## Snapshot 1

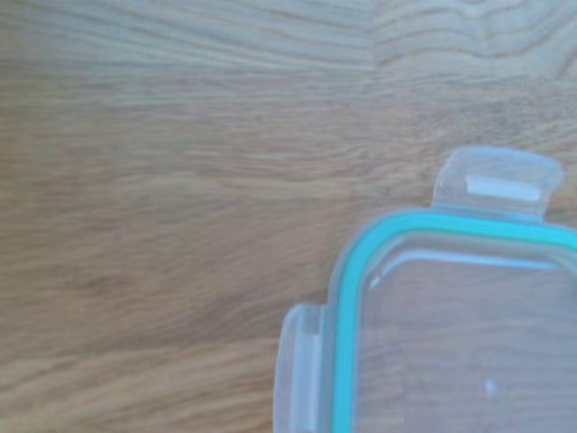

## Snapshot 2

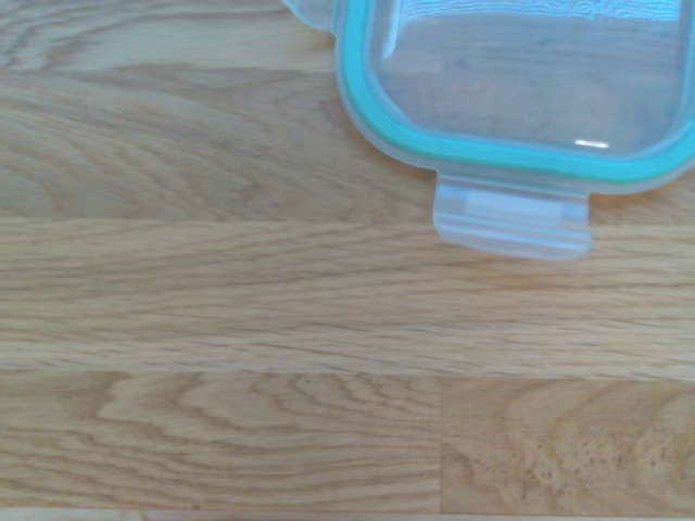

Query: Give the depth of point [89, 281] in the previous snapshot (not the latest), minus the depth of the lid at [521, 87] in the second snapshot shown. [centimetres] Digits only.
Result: -3.1
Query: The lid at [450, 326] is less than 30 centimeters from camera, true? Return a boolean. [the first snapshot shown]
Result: true
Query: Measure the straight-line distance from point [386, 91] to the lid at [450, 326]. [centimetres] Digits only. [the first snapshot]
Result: 9.8
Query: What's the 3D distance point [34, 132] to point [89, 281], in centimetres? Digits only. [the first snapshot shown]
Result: 5.6
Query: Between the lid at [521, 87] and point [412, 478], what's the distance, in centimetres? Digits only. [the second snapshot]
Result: 13.3
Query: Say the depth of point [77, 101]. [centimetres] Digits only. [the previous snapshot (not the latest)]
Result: 19.5
